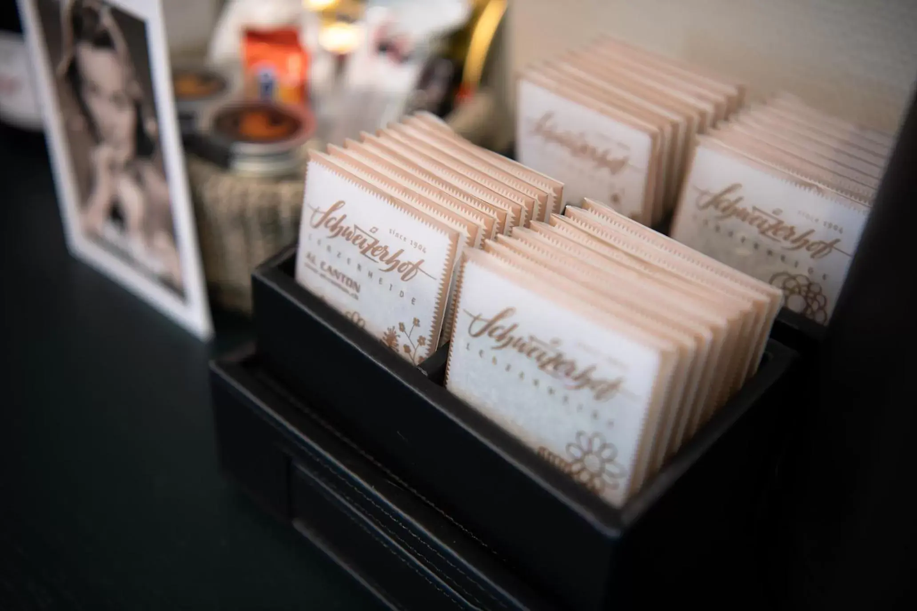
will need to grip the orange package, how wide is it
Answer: Close to 3.6 centimetres.
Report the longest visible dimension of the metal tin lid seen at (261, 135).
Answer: 5.2 centimetres end to end.
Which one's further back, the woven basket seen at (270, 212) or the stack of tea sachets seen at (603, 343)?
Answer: I'd go with the woven basket.
